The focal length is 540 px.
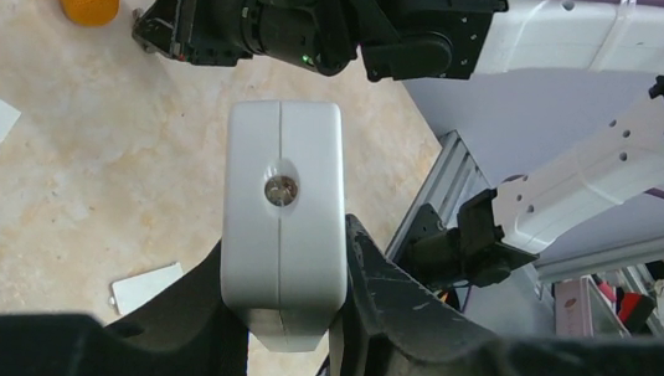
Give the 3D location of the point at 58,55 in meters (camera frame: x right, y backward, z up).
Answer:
(-0.213, -0.399, 0.104)

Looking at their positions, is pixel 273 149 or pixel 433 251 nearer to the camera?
pixel 273 149

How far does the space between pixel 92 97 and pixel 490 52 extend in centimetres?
29.9

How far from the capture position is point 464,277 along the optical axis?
0.62m

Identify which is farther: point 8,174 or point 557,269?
point 557,269

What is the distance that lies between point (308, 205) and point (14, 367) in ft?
0.20

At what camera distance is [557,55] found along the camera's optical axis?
0.35 meters

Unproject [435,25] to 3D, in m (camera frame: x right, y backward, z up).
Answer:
(0.061, -0.322, 0.098)

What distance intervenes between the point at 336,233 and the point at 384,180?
0.62 metres

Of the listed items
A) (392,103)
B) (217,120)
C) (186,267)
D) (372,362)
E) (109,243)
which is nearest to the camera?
(372,362)

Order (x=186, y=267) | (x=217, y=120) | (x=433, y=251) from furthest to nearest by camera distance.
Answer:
(x=433, y=251) → (x=217, y=120) → (x=186, y=267)

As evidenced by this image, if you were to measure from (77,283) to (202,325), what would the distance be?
32.7cm

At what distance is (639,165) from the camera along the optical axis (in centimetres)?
44.9

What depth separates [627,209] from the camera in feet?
2.80

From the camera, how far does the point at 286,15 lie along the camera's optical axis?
13.55 inches

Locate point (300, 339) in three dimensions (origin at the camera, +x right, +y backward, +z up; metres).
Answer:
(-0.007, -0.118, -0.033)

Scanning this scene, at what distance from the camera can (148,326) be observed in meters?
0.07

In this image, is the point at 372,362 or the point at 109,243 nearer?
the point at 372,362

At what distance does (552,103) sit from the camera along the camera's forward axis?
825 millimetres

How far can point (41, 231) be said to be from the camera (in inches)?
13.78

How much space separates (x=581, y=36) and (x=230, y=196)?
317 mm

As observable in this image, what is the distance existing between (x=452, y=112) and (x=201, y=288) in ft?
2.78

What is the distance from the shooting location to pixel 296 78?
0.62 meters
